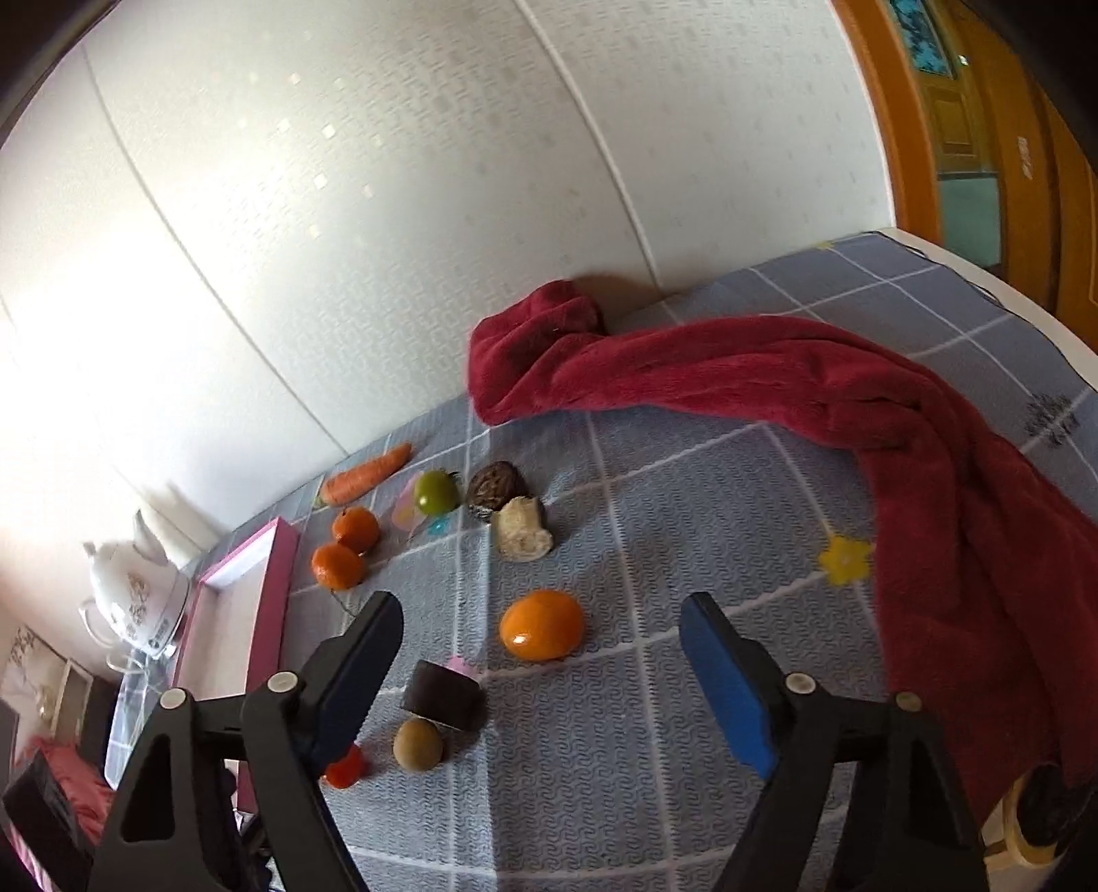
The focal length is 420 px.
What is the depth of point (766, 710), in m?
0.061
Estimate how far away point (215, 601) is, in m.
0.399
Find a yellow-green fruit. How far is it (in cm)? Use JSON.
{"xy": [417, 744], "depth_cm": 16.9}
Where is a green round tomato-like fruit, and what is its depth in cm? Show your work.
Position in the image: (436, 490)
Edges: (427, 471), (443, 514)
Size in pixels = sqrt((443 - 427)**2 + (514 - 471)**2) = 46 px
Real size ~ 3.3 cm
Distance from the camera = focal length * real size / size in pixels = 420 * 3.3 / 46 = 30.1 cm
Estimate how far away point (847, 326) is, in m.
0.245
